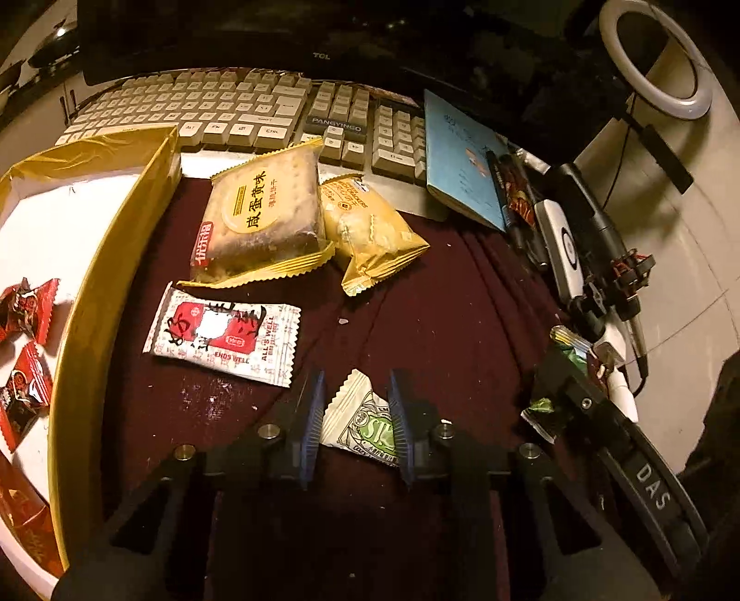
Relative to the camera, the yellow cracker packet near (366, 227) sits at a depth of 6.1 in.
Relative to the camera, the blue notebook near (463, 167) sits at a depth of 8.5 in.
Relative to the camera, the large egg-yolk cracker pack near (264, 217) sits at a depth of 5.2 in.
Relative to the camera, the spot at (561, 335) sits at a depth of 5.2 in.
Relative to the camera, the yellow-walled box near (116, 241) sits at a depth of 3.8 in.
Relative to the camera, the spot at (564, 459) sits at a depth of 5.3 in.
